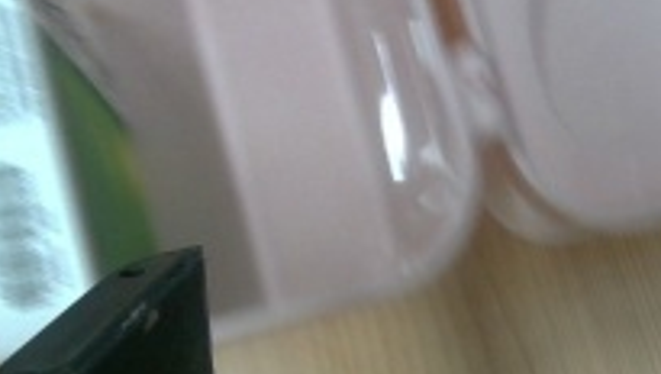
Where along the depth axis is pixel [353, 75], counting from the camera (mm)?
=> ~289 mm
How far away does the box at [266, 78] sit from the point where this was shot (mm)?
=> ~290 mm
Which of pixel [140, 372] and pixel [314, 295] is the camera farther from?
=> pixel [314, 295]
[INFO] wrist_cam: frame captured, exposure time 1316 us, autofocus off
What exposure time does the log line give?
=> 1316 us
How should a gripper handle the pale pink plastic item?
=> Grip it gently by the rim so the plastic doesn't bend or crack.
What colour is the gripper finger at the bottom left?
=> The gripper finger is black.
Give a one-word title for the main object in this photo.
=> Container
